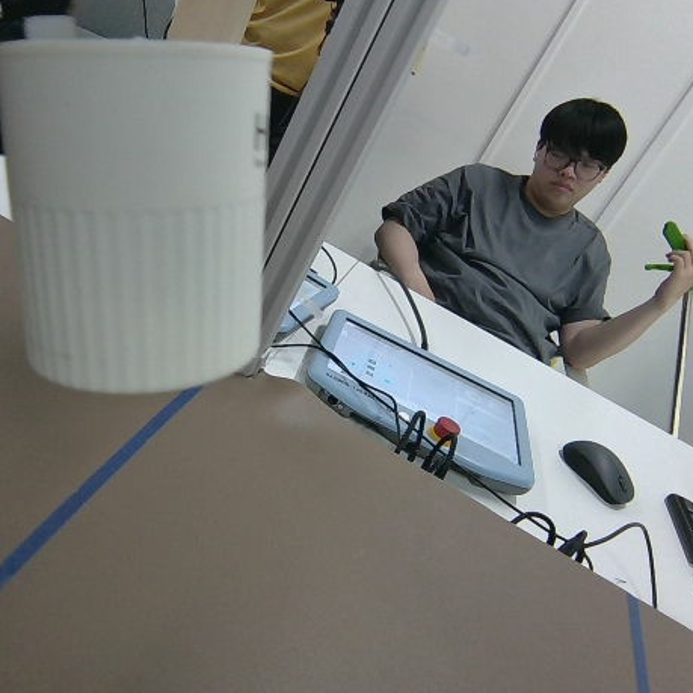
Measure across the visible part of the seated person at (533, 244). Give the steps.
Actual size ≈ 54.8 cm
Opposite edges: (488, 167), (602, 361)
Size in the image = √((602 - 488)² + (361 - 167)²) = 225 px
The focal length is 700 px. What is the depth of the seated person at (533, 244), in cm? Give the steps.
Distance from the camera = focal length × actual size / size in the image = 700 × 54.8 / 225 = 170.5 cm
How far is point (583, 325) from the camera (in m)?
1.693
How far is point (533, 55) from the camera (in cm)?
216.8
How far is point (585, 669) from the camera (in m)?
0.491
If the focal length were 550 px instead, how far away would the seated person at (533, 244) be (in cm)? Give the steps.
Distance from the camera = focal length × actual size / size in the image = 550 × 54.8 / 225 = 134.0 cm
